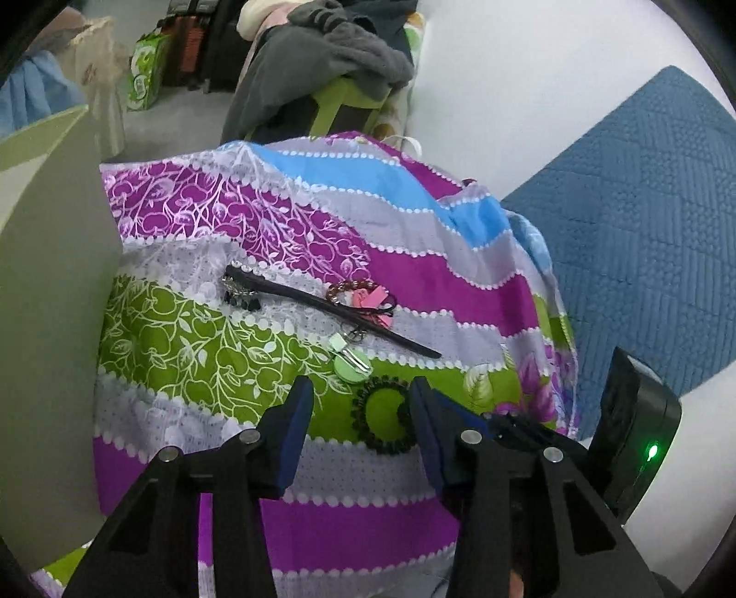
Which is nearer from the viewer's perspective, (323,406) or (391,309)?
(323,406)

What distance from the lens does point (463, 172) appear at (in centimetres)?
52.0

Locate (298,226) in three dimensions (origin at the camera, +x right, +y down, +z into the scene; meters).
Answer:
(-0.051, -0.067, 0.220)

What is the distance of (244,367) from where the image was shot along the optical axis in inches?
6.05

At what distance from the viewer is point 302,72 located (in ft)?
1.347

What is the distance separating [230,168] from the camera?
0.188m

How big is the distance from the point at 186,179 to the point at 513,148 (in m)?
0.500

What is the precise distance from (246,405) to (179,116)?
1.309 metres

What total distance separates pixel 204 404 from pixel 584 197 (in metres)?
0.430

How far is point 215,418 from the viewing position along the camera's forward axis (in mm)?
130

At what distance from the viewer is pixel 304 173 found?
0.833ft

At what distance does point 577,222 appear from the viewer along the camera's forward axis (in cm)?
26.7

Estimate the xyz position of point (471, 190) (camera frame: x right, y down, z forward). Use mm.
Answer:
(147, -158, 334)

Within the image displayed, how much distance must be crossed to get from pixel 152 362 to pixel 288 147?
0.261m

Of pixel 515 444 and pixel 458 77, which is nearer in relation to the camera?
pixel 515 444

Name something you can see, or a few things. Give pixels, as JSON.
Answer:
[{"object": "box", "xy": [51, 295]}]

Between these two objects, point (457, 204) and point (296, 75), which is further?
point (296, 75)

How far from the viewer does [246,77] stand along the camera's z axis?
0.505 meters
